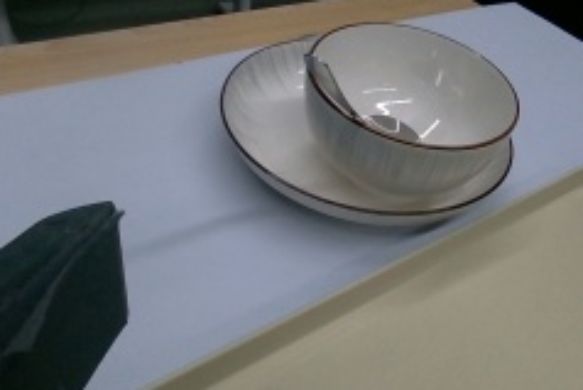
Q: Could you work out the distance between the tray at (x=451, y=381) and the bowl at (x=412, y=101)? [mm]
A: That's roughly 170 millimetres.
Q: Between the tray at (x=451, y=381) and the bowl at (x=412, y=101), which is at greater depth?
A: The bowl sits farther back.
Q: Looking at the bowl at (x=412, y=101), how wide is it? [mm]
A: Around 112 millimetres across.
